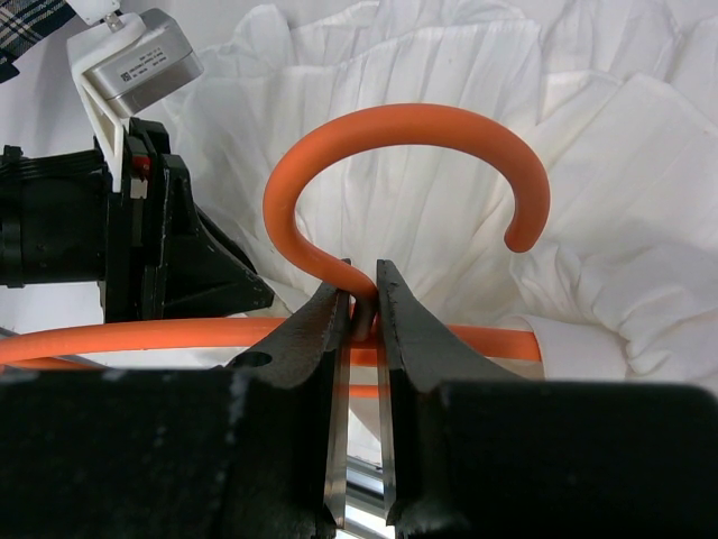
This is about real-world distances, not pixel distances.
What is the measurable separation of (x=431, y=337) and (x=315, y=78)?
1.178 ft

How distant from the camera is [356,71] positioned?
0.38m

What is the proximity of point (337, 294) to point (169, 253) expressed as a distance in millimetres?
137

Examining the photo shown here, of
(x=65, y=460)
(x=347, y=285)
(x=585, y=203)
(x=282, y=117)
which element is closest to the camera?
(x=65, y=460)

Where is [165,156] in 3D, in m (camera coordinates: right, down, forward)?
(-0.097, -0.047, 0.217)

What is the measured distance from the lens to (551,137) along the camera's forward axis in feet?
1.03

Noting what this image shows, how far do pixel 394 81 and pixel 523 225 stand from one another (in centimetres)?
26.8

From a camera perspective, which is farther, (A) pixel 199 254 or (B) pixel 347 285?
(A) pixel 199 254

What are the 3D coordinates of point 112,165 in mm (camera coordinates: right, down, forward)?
(-114, -39, 200)

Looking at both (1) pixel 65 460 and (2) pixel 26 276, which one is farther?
(2) pixel 26 276

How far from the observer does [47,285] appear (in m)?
0.43

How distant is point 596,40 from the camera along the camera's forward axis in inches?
12.51

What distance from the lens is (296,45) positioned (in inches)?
16.11

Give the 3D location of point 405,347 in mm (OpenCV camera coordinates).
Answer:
(8, 17, 76)

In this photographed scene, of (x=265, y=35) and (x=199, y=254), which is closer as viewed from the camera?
(x=199, y=254)

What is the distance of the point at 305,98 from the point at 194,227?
208 mm

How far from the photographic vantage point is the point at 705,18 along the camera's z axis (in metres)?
0.30

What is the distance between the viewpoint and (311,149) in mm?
93

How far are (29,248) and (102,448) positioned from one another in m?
0.21

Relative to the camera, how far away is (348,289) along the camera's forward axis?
120mm

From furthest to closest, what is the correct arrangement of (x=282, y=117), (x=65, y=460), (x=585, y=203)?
(x=282, y=117), (x=585, y=203), (x=65, y=460)

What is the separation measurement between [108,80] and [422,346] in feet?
0.61

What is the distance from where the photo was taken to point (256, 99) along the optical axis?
40.8cm
